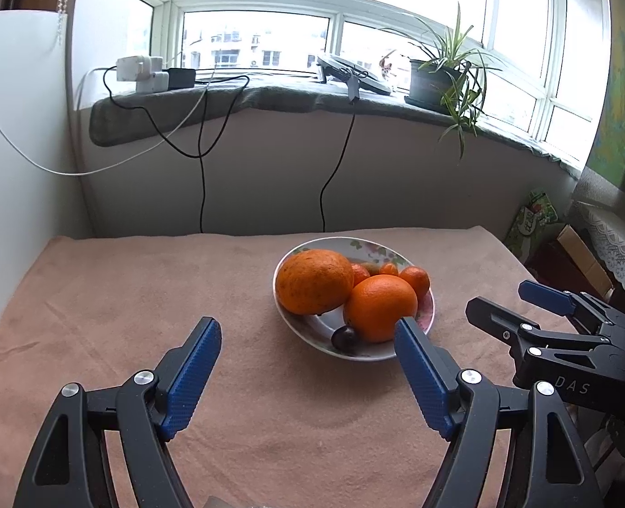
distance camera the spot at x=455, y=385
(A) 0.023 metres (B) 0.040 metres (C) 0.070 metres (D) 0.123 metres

(C)

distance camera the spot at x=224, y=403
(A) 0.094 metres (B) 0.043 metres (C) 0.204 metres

(C)

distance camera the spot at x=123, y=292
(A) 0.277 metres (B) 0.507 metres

(A)

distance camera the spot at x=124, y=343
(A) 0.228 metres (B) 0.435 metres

(A)

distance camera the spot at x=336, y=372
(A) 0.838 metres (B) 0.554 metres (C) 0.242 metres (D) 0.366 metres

(C)

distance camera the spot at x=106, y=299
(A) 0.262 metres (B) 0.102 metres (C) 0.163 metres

(A)

